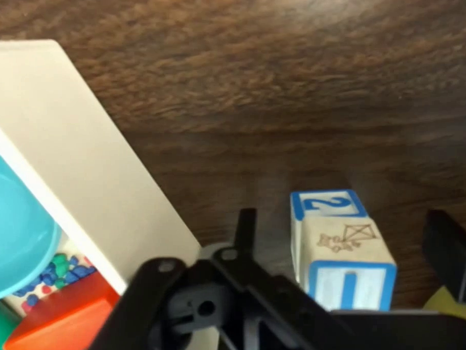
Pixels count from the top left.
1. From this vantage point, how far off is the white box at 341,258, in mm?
122 millimeters
